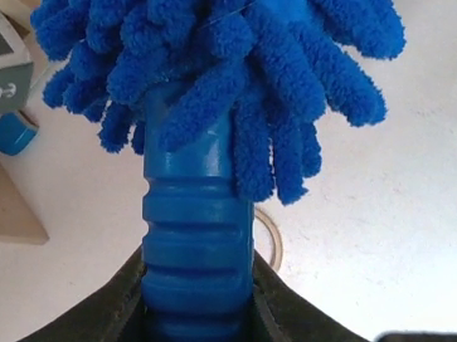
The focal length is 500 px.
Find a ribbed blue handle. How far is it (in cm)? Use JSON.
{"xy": [197, 243], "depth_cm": 10.7}
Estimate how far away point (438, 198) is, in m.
0.458
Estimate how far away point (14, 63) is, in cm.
26.5
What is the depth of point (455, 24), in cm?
47.4
